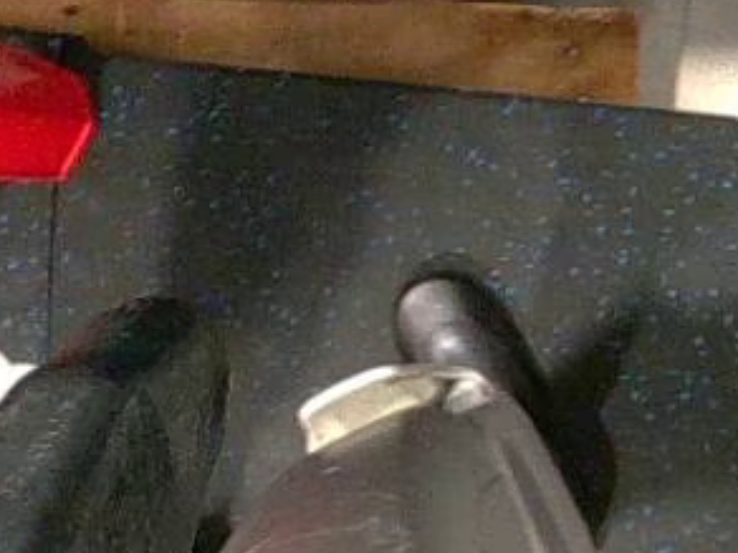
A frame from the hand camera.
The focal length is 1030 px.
- how far away is the spot at pixel (645, 390) from the camera in this shot
- Roughly 60.9 cm
- What is the depth separation between the spot at pixel (165, 314) and the spot at pixel (122, 157), the farther of the two?
- Roughly 52.7 cm
- Please give distance of the dark floor mat seen at (696, 314) from the spot at pixel (686, 36).
- Roughly 22.7 cm
- Report the depth value at the dark floor mat seen at (696, 314).
- Roughly 60.0 cm
- Is the spot at pixel (686, 36) less than 50 cm out from the lens? Write 1 for yes and 0 for no.
- 0
- What depth would a depth sensor at the camera report for the spot at pixel (529, 248)?
- Roughly 60.5 cm
- How far into the scene is the spot at pixel (554, 319), counting from the camera?
- Roughly 60.9 cm
- What is the distance between the camera and the spot at pixel (357, 18)?
- Roughly 64.4 cm
